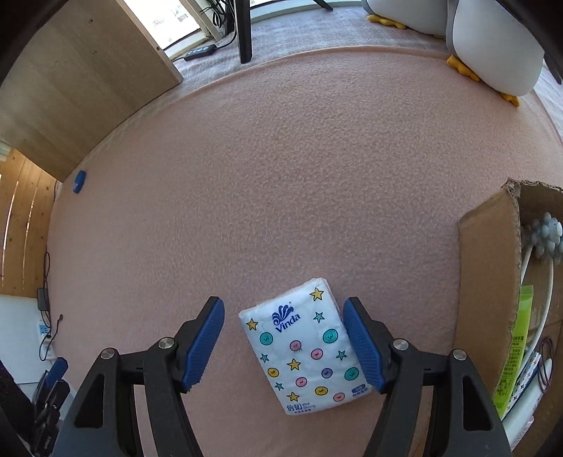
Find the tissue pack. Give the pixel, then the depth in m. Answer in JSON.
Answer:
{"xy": [306, 346], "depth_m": 0.107}

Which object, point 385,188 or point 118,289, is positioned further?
point 118,289

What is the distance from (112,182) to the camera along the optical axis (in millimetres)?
238

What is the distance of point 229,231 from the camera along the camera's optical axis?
0.526 feet

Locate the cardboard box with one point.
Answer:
[489,281]

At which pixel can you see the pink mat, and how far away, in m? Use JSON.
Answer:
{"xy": [281, 175], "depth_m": 0.155}

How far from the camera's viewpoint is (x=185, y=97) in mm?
215

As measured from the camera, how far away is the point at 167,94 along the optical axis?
23.7 centimetres

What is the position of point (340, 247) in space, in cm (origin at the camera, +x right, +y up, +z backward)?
(3.7, -0.2, -13.5)

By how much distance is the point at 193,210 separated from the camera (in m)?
0.175

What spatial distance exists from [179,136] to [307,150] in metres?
0.151

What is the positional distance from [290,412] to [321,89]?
24.8 centimetres

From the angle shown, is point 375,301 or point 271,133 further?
point 271,133

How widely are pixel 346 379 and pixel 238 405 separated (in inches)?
3.90

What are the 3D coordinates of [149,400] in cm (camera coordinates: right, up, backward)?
(-4.1, -4.8, -4.4)

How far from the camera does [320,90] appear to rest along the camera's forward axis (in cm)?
15.8

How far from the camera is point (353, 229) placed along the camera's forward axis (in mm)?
134

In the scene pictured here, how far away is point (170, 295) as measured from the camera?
17.0 cm

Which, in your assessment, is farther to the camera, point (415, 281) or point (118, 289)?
point (118, 289)

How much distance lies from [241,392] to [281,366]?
0.211 feet
